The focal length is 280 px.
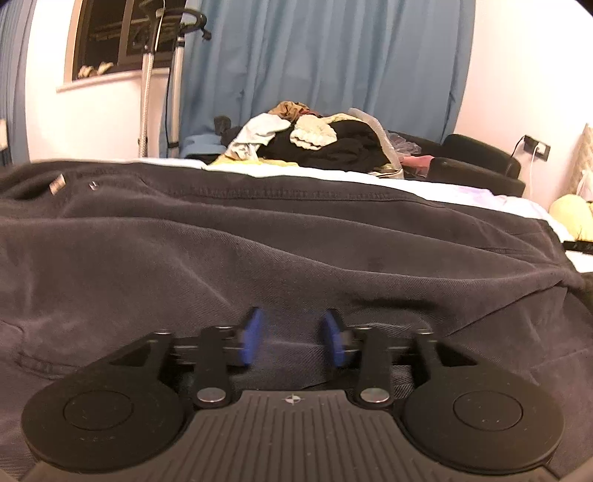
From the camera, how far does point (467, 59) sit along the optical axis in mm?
1252

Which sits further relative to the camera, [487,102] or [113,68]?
[487,102]

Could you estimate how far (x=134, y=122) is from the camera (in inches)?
44.57

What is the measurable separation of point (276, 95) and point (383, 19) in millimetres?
764

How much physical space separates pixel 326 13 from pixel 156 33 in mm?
840

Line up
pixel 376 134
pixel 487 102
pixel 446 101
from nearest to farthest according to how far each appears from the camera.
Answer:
pixel 376 134, pixel 487 102, pixel 446 101

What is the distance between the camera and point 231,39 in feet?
3.31

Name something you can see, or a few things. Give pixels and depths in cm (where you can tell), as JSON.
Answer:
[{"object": "waistband", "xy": [57, 183], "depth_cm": 19.2}, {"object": "dark trousers", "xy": [259, 252]}, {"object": "blue curtain", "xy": [326, 59], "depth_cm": 117.5}]

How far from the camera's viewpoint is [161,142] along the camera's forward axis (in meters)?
0.98

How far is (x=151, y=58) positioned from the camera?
751mm

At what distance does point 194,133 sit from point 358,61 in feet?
3.06

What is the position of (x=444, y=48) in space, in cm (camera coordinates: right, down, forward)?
(94.8, -125.5, 120.5)

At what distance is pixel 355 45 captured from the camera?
1140mm

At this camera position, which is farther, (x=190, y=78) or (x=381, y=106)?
(x=381, y=106)

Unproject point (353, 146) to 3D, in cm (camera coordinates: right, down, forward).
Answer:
(21.8, -36.7, 94.1)

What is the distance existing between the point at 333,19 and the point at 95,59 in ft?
4.25

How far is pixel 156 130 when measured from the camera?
100.1 cm

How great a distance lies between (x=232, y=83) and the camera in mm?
1144
